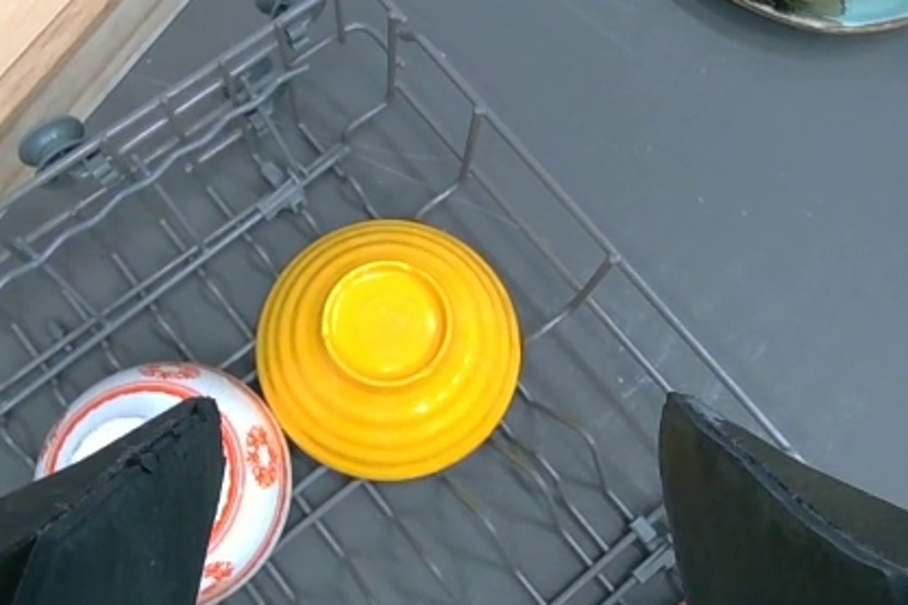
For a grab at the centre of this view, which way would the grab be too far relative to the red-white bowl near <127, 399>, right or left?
Right

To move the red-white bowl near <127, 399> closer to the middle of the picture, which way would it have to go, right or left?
Right

